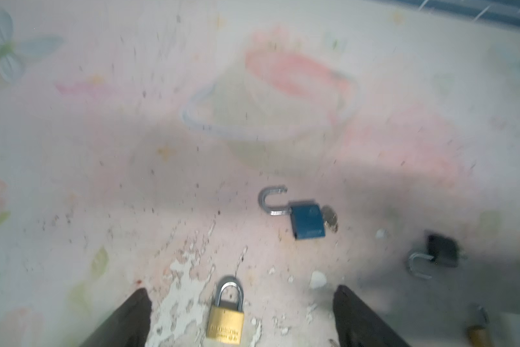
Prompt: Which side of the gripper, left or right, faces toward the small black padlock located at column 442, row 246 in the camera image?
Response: right

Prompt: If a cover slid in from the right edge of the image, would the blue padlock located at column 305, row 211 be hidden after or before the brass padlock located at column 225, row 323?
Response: before

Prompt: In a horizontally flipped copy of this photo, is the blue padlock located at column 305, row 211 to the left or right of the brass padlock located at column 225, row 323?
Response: left

